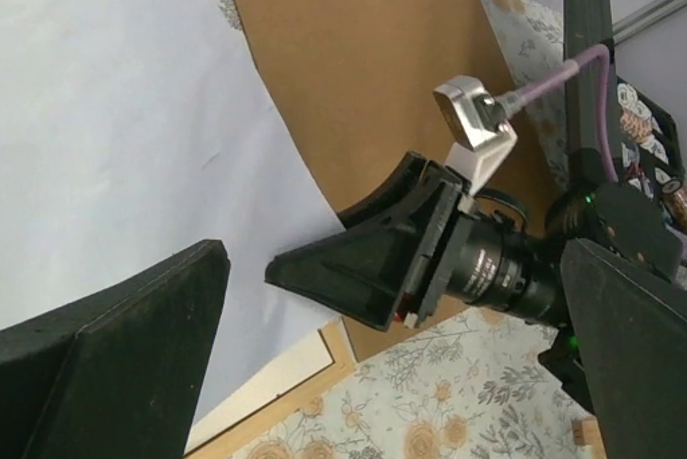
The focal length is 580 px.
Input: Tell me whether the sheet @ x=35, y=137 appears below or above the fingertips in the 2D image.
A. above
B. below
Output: A. above
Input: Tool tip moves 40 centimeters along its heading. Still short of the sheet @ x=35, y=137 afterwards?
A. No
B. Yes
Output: A. No
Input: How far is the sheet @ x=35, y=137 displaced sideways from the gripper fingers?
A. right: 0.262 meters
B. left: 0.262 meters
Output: B. left: 0.262 meters
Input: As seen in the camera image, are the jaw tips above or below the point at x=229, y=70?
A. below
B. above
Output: A. below
